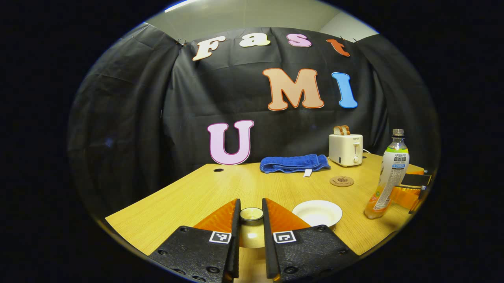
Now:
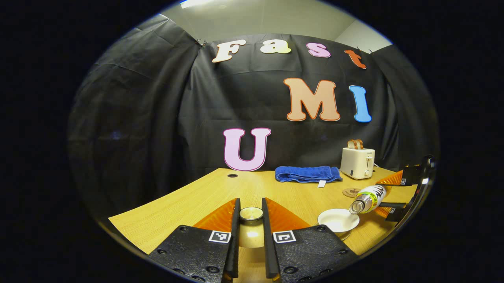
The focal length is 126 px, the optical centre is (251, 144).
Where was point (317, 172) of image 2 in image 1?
[303, 161]
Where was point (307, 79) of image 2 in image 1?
[287, 69]
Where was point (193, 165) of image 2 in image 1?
[180, 162]
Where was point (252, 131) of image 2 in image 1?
[236, 124]
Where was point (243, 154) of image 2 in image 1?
[228, 148]
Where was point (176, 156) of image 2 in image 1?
[164, 155]
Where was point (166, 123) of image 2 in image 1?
[151, 124]
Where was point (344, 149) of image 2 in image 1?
[330, 136]
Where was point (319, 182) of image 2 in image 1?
[305, 171]
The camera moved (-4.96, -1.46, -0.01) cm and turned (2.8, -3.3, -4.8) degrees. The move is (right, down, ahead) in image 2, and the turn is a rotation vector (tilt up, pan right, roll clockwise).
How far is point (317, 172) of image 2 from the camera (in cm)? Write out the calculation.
In image 1: (303, 161)
Lens distortion: too large to triangulate
Depth ≈ 54.3 cm
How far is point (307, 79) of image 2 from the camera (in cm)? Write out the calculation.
In image 1: (287, 69)
Lens distortion: too large to triangulate
Depth ≈ 64.9 cm
